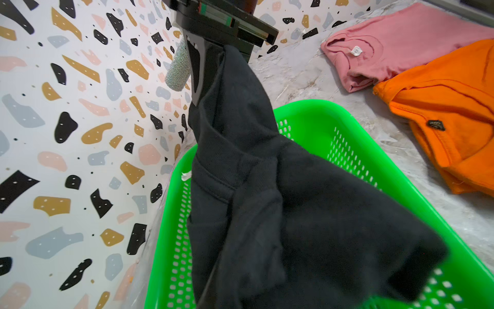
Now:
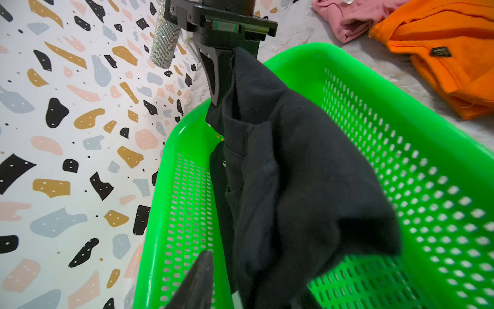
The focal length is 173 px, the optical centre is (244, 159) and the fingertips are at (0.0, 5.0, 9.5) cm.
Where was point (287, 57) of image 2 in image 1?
[299, 107]
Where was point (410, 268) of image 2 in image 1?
out of view
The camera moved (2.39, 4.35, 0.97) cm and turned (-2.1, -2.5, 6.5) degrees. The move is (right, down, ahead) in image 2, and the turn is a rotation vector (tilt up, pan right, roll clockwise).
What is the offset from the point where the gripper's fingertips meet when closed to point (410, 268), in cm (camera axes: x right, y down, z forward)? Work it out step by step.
Match in image 1: out of view, so can't triangulate
Depth by eye ~ 14.8 cm
Right of the camera ~ 14.3 cm
Down from the camera ~ 8.8 cm
Offset = (right, down, depth) - fingertips = (14.3, 8.8, 14.8) - (0.0, 5.0, 9.5) = (14.3, 3.8, 5.3) cm
Between the fingers? no
